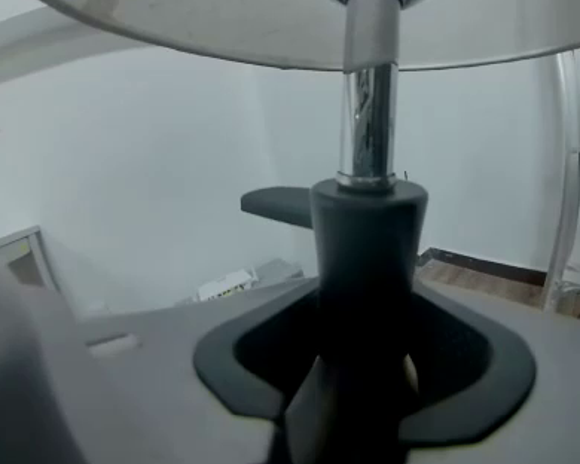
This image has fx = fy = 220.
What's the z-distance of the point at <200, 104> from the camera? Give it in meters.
~0.778 meters.

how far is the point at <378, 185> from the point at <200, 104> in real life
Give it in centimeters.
~92.2 centimeters.

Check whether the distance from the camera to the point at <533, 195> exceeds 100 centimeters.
No.

